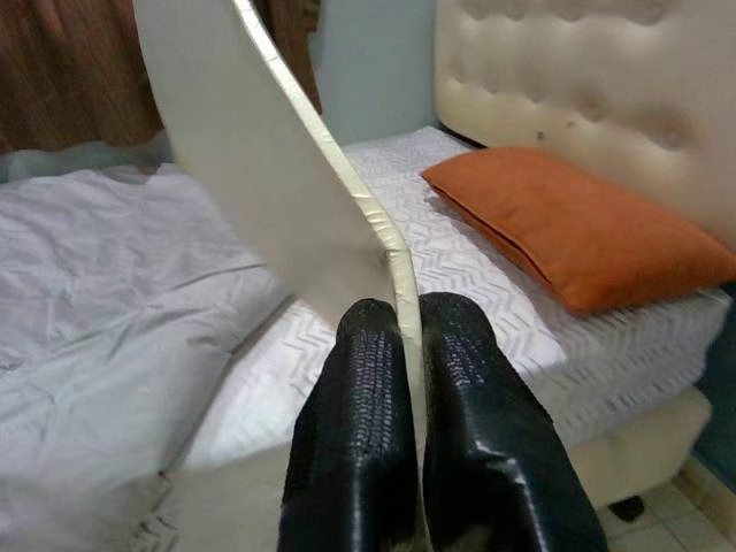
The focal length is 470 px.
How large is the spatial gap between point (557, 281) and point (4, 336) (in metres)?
0.747

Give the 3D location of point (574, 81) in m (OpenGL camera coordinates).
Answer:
(0.351, 0.335, -0.801)

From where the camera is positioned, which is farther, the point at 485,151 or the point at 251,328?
the point at 485,151

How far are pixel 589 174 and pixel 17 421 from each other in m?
0.817

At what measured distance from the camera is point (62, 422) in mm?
458

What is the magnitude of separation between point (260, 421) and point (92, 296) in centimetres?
41.0

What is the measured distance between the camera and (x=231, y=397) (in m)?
0.535

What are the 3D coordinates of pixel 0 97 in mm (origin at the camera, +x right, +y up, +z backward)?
(-856, 411, -1075)

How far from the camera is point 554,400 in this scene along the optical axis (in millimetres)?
592

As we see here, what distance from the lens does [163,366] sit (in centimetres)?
50.8

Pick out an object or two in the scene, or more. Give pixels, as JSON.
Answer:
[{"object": "book", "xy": [269, 173]}]

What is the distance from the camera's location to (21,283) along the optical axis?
2.547ft

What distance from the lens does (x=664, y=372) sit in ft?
2.136

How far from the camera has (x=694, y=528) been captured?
0.821 meters

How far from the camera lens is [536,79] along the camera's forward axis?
2.926 feet

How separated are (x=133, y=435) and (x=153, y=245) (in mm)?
487

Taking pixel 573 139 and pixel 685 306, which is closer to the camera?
pixel 685 306

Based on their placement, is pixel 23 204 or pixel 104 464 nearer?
pixel 104 464
